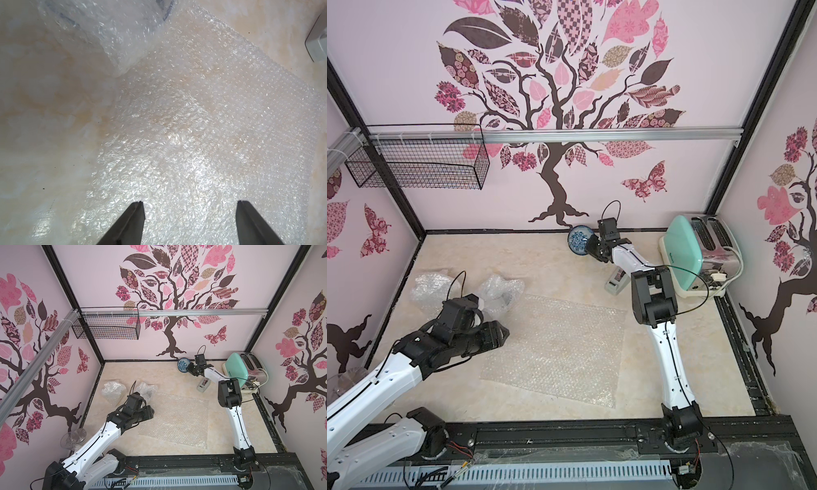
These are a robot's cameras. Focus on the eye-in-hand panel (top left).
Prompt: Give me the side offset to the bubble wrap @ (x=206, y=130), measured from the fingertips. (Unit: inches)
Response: right 1.0 inches

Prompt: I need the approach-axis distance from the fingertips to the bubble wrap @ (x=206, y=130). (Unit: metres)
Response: 0.138 metres

